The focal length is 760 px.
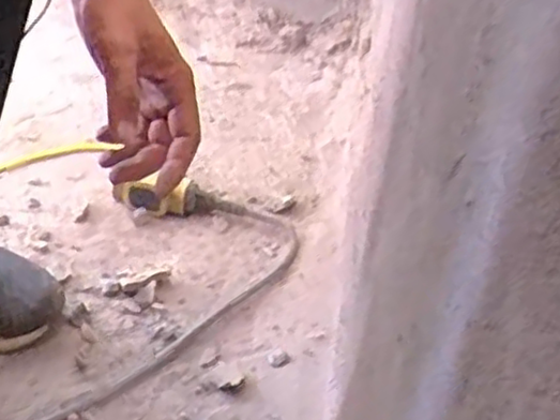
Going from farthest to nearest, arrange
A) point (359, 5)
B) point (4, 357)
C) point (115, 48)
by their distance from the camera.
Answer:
1. point (359, 5)
2. point (4, 357)
3. point (115, 48)

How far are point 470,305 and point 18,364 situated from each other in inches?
19.54

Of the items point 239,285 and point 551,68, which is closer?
point 551,68

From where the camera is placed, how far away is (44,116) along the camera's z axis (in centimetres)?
103.1

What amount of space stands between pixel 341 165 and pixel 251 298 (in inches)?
10.18

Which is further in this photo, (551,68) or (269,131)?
(269,131)

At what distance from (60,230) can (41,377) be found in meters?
0.210

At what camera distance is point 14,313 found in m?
0.609

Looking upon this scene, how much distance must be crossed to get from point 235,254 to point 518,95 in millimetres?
605

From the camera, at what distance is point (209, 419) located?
0.580 metres

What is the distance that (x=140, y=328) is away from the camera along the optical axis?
2.181 feet

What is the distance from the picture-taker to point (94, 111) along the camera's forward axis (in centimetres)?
101.7

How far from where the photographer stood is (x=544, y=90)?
0.165 metres

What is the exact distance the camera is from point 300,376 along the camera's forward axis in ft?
1.994

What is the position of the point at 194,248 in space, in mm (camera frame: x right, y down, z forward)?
(-89, 39, 781)

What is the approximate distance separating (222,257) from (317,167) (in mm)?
212

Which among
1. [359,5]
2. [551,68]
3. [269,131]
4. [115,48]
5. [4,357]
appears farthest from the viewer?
[359,5]

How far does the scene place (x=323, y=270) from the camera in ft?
2.438

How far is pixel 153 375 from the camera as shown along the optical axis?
2.041ft

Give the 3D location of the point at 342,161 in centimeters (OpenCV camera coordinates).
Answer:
(7.2, -5.7, 91.9)

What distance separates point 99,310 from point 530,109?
21.95 inches

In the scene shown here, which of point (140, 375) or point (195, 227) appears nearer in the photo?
point (140, 375)

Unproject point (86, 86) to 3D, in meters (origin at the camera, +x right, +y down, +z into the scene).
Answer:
(-0.265, -0.169, 1.028)
